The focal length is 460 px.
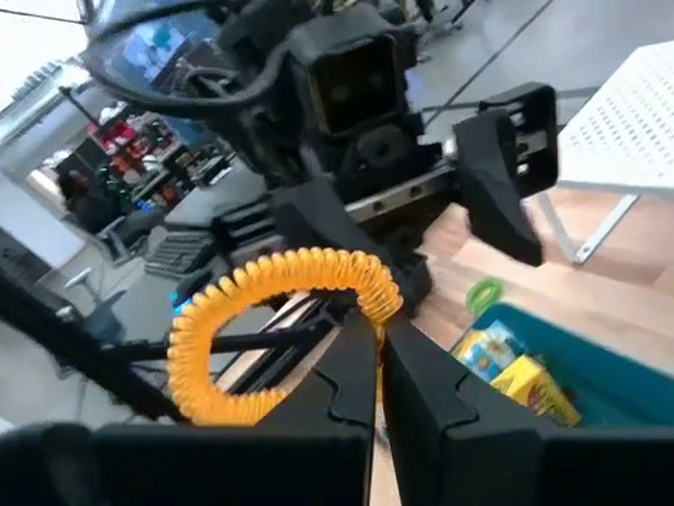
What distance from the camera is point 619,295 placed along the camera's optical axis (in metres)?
0.48

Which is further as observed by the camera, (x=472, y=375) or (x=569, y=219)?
(x=569, y=219)

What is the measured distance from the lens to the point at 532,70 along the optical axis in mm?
3169

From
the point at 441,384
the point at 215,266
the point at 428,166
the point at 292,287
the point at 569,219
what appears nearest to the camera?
the point at 441,384

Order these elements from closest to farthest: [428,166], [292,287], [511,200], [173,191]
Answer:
[292,287], [511,200], [428,166], [173,191]

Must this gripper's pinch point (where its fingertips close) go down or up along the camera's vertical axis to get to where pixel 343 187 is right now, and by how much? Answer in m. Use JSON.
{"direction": "up", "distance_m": 0.051}

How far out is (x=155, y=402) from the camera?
65.7 centimetres

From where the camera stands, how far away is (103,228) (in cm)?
385.0

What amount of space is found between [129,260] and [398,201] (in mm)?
3868

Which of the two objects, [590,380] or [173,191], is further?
[173,191]

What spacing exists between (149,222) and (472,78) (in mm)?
2839

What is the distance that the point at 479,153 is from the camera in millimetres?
207

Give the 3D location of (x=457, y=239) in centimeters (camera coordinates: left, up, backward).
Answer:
(-18.8, 2.1, -72.0)

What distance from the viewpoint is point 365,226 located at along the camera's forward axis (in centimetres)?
23.8

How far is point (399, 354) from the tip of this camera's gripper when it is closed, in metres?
0.03

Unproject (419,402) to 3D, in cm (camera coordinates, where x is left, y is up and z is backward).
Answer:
(-1.2, -2.3, -6.9)

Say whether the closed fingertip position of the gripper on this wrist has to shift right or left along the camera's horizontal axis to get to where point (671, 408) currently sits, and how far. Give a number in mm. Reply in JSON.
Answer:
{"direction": "right", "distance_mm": 247}

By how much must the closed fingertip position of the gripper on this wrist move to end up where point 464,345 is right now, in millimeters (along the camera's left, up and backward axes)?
(-117, -73, -347)

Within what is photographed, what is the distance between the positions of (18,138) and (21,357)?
211.9cm

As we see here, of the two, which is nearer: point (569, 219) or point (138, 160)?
point (569, 219)

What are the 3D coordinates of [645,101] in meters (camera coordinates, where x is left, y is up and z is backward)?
(-0.301, 0.148, -0.447)

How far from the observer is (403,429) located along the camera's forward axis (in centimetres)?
7.9

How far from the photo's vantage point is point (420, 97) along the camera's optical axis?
4057 mm

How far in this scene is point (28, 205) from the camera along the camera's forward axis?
457.6 cm

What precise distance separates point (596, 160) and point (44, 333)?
2.150ft

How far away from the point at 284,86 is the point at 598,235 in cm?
45.2

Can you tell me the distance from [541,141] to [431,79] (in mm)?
4321
